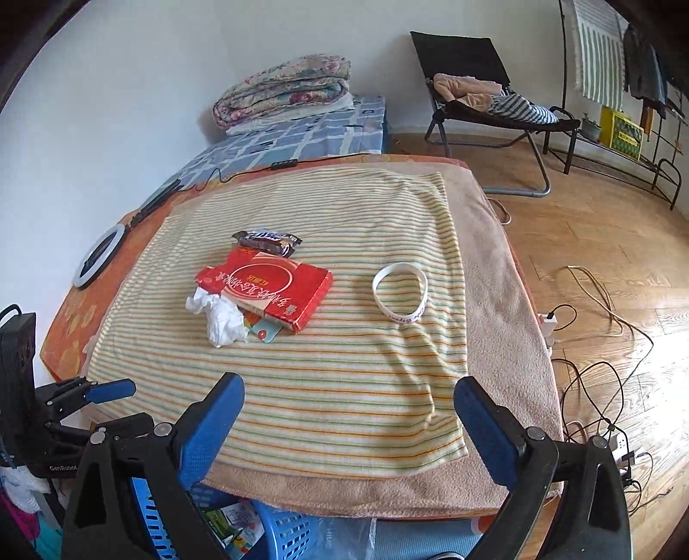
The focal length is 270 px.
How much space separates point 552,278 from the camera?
623 millimetres

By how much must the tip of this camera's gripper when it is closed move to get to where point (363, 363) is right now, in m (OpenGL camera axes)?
(0.014, -0.021, -0.102)

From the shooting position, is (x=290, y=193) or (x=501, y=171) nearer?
(x=290, y=193)

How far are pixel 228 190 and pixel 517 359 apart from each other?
0.59 meters

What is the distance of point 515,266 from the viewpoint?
28.9 cm

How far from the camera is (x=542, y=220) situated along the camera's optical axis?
0.79 metres

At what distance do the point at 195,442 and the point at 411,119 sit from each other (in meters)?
1.94

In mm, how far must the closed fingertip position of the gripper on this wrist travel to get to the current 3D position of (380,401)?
100

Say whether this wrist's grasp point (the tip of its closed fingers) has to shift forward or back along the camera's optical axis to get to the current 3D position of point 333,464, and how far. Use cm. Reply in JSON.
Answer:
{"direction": "forward", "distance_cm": 5.2}

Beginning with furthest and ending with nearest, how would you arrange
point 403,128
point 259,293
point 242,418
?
point 403,128, point 259,293, point 242,418

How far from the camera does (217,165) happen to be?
0.81m

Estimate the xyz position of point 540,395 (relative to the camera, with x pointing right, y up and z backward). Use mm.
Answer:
(178, -88, -184)

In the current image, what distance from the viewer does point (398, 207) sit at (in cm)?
36.2

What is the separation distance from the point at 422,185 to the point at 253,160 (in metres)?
0.62

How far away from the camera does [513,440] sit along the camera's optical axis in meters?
0.06

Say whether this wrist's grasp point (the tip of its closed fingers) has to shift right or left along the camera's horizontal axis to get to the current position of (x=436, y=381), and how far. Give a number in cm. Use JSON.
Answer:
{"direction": "right", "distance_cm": 7.4}

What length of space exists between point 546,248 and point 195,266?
976 mm

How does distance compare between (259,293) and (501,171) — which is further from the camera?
(501,171)

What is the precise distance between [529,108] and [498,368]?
0.95 m

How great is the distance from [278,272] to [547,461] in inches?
11.12

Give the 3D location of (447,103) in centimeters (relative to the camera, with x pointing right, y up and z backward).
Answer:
(35.4, 69.0, -69.7)

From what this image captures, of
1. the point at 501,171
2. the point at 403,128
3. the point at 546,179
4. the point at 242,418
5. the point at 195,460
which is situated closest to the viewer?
the point at 195,460

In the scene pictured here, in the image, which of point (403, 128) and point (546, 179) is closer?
point (546, 179)

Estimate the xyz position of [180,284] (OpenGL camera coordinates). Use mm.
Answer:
(-251, 23, -344)

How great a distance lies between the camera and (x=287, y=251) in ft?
1.04

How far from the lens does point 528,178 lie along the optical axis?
3.294ft

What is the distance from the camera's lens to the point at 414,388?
211 mm
